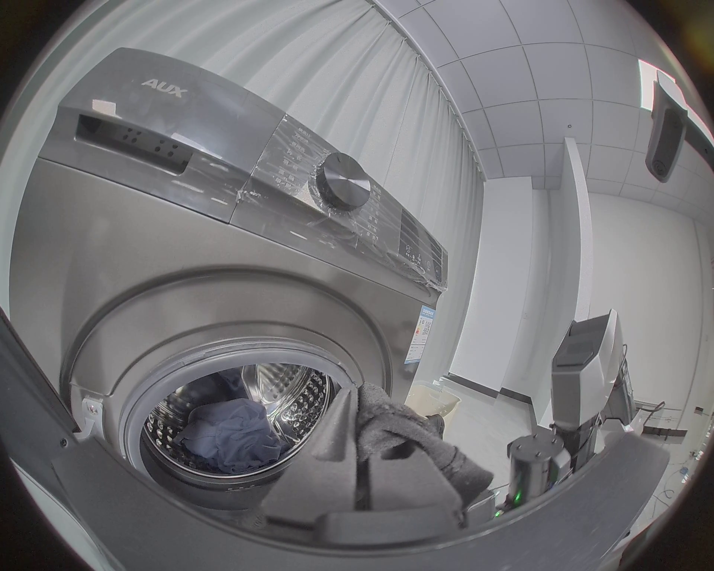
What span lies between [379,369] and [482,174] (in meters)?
3.290

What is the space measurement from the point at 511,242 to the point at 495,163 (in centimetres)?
117.5

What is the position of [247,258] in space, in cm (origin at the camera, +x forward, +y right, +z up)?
(14.2, -8.7, 2.1)

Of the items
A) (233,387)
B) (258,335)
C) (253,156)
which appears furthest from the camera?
(233,387)

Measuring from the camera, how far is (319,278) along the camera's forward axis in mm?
189

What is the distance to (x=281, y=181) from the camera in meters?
0.140

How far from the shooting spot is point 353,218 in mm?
195

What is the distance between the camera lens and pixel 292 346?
7.26 inches

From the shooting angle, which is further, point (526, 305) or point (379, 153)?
point (526, 305)

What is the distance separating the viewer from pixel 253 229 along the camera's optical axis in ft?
0.457

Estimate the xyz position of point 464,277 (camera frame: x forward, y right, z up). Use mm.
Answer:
(1977, 1193, 83)

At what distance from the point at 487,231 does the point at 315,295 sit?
9.122 ft

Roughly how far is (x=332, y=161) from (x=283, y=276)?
118mm

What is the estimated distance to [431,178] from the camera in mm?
1247

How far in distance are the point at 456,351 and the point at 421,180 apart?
78.60 inches

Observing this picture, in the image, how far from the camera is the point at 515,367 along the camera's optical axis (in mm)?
1802

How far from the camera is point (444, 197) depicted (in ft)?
4.655

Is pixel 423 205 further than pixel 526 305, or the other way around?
pixel 526 305

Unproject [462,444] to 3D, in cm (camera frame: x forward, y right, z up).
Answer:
(87.9, 64.7, -98.3)

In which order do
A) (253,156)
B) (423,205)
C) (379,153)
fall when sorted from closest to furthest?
(253,156), (379,153), (423,205)

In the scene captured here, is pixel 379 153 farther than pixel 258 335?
Yes

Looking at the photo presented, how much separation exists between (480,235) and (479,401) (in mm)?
2018

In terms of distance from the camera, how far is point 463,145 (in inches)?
67.68
